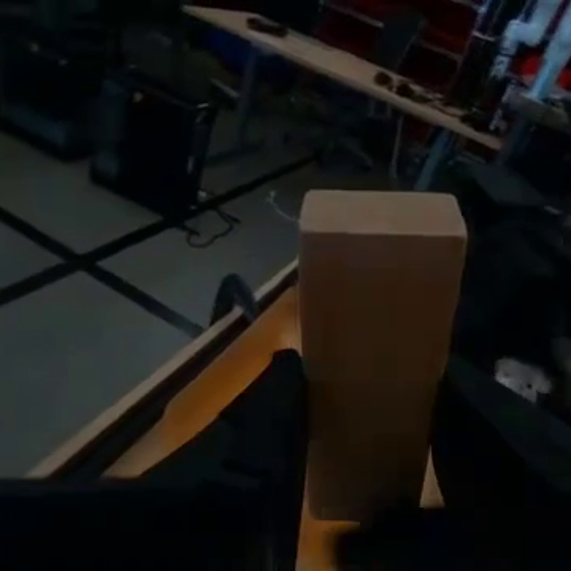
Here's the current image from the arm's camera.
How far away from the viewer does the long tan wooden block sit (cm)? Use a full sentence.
Measured from the camera, the long tan wooden block is 8.5 cm away.
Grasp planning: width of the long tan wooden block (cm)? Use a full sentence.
The span of the long tan wooden block from edge to edge is 2.5 cm.
